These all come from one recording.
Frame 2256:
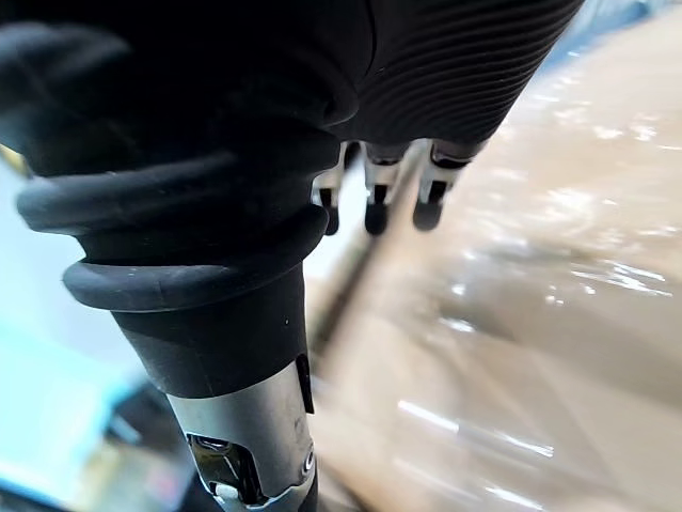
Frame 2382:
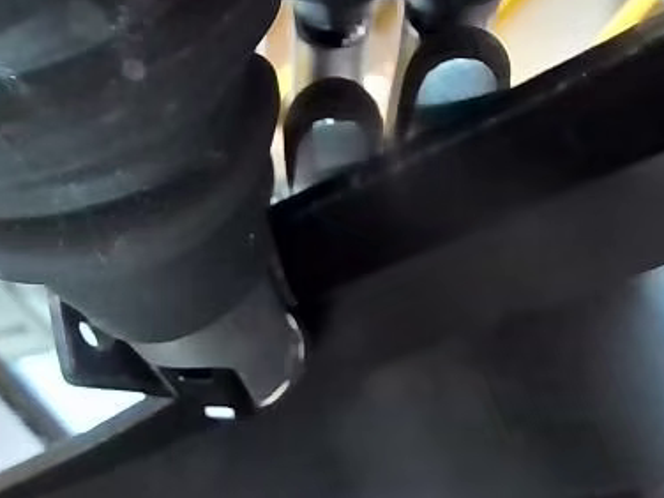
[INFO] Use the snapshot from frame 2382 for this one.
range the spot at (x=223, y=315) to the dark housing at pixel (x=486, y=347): 6.4 centimetres
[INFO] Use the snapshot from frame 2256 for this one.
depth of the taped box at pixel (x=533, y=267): 13.7 centimetres
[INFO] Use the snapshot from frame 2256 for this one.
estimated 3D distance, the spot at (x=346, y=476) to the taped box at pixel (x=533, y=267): 11.5 centimetres
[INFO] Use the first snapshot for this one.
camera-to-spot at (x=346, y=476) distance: 12.7 centimetres
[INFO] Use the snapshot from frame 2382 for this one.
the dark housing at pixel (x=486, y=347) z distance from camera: 12.6 centimetres
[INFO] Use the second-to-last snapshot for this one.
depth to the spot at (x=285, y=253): 5.5 centimetres
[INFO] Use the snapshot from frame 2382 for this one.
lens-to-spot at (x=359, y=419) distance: 12.6 centimetres
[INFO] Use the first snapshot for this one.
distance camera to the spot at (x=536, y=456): 10.0 centimetres
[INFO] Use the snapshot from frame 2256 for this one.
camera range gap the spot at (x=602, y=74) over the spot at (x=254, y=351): 11.6 centimetres
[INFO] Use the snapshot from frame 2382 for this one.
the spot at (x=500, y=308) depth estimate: 12.6 centimetres
